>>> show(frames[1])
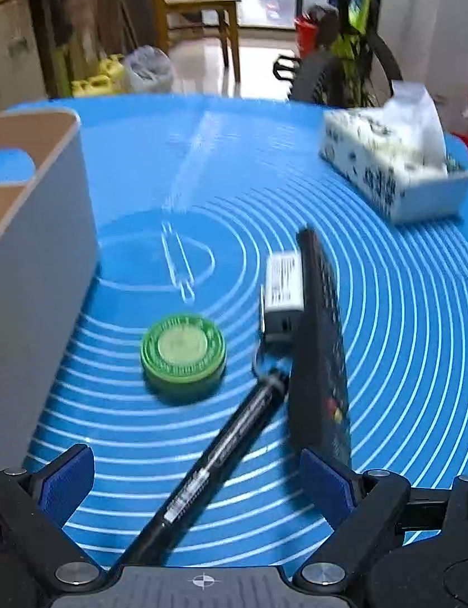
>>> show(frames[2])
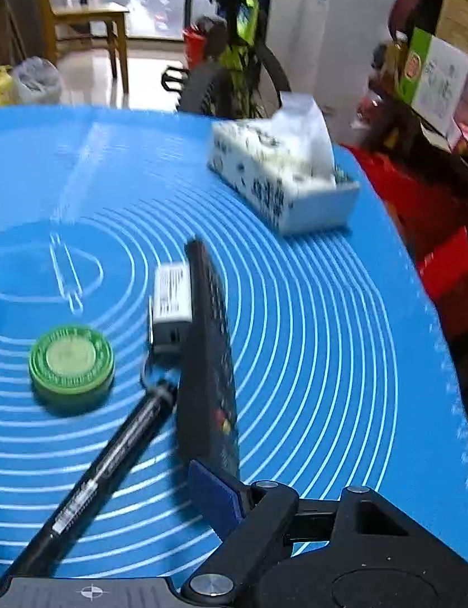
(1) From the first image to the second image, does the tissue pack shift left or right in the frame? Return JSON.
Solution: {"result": "left"}
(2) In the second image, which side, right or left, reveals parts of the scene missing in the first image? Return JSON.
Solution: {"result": "right"}
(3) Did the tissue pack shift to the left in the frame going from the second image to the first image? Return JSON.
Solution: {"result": "no"}
